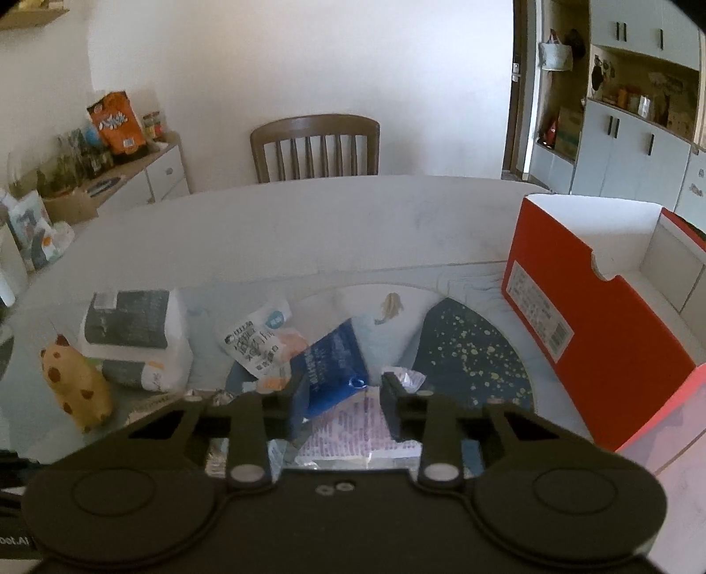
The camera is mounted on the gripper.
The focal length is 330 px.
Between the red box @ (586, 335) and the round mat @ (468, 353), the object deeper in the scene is the round mat.
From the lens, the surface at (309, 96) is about 98.5 centimeters away.
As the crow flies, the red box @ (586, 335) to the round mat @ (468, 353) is 10.2 centimeters.
